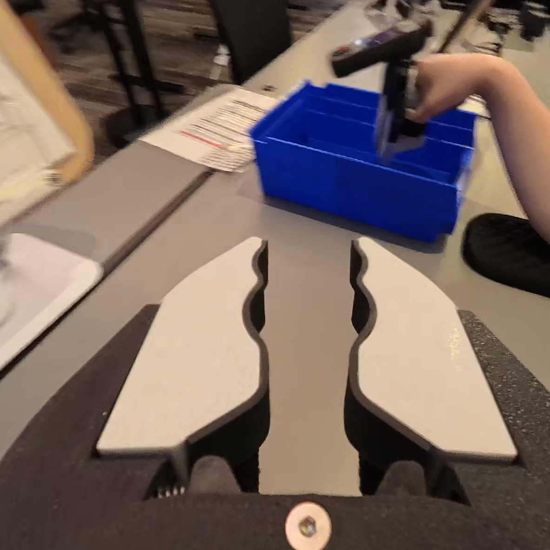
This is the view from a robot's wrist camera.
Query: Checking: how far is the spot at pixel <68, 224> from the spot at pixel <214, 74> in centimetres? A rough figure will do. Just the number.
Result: 236
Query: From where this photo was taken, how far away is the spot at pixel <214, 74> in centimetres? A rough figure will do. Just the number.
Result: 252
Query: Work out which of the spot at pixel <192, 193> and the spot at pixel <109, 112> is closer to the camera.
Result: spot at pixel <192, 193>
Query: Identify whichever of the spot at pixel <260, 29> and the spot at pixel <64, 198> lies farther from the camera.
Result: spot at pixel <260, 29>
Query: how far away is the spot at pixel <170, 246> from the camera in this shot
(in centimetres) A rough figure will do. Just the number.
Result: 51
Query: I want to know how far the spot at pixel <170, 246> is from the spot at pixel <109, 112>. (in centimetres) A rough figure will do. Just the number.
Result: 226
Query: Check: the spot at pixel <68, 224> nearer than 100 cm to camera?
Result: yes
